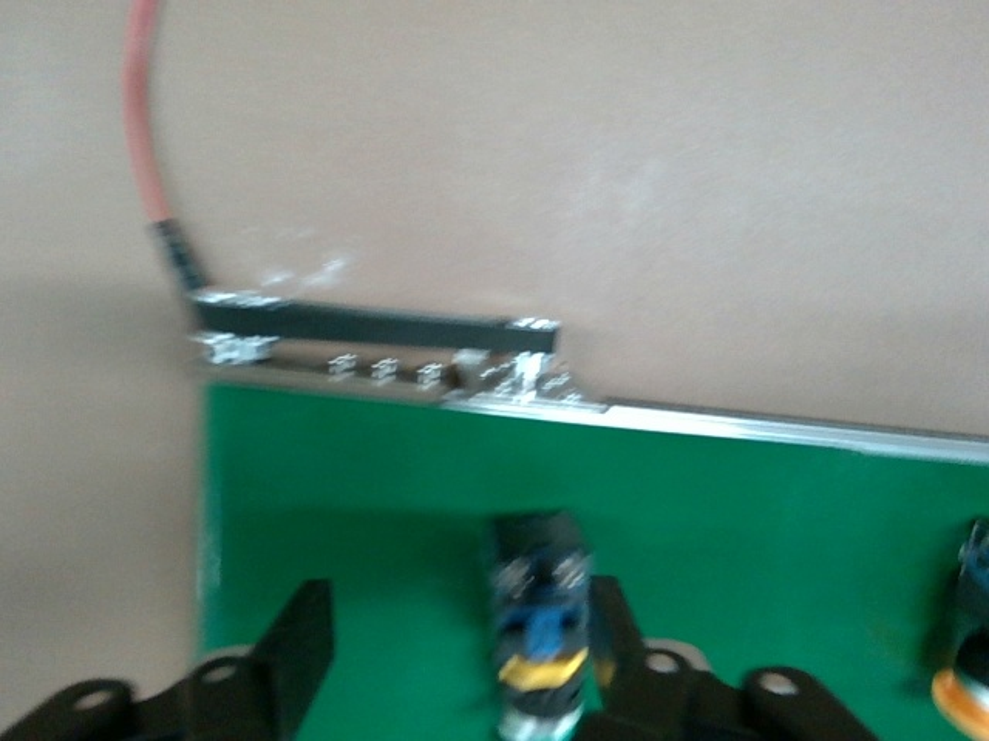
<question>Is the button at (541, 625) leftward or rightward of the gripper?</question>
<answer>Right, judging by the image.</answer>
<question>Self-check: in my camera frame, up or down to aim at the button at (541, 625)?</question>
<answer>Down, in the image.</answer>
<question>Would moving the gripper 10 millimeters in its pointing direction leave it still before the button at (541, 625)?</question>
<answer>yes</answer>
